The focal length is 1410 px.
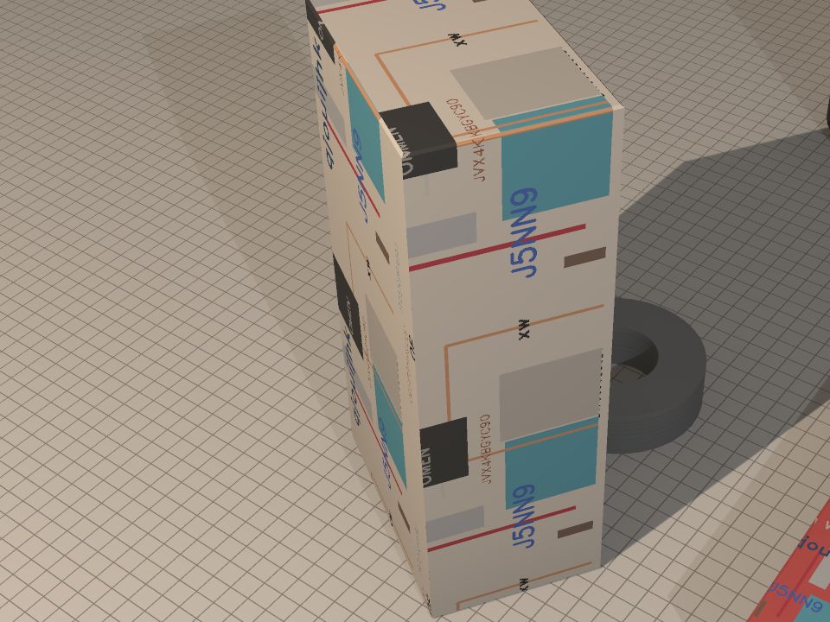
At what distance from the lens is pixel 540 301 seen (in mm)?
392

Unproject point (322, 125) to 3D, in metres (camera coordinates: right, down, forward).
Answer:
(-0.029, -0.058, 0.438)

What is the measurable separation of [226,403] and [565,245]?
0.21m

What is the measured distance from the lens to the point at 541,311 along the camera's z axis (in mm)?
395

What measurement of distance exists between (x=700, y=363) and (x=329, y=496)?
0.15 meters

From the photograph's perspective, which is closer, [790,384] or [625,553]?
[625,553]

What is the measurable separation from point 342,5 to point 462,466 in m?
0.14

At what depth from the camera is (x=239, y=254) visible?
622mm

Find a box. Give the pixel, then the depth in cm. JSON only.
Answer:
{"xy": [473, 281], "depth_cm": 38.0}

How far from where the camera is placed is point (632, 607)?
18.23 inches

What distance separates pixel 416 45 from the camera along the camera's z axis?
1.277ft

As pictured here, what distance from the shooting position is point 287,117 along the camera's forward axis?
708 mm

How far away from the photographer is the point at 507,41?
0.39m

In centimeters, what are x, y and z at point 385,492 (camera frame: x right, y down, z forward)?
(-1.0, 6.3, 49.1)

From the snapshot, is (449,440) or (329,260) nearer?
(449,440)

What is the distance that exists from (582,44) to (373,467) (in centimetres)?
33.4

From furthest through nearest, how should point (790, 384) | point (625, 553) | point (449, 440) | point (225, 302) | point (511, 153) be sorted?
point (225, 302)
point (790, 384)
point (625, 553)
point (449, 440)
point (511, 153)

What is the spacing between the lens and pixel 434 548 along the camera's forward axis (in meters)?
0.44
